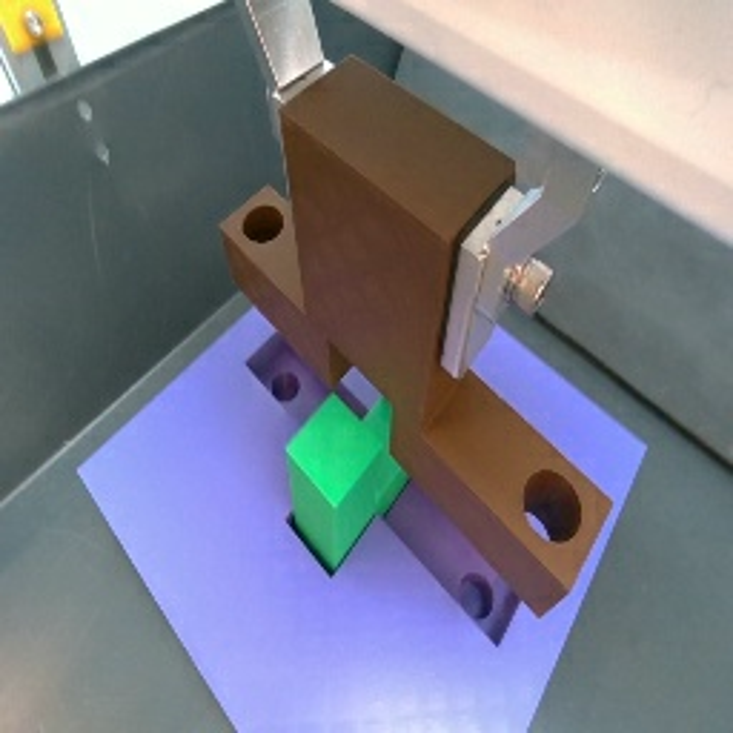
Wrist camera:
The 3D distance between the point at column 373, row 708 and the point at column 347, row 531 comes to 6 centimeters.
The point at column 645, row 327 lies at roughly 33 centimeters from the camera.
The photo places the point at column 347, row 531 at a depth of 21 centimeters.
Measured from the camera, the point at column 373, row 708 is 19 centimeters away.
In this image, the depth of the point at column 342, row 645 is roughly 20 centimeters.
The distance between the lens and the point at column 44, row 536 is 27 centimeters.
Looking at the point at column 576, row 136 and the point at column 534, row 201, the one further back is the point at column 534, row 201.
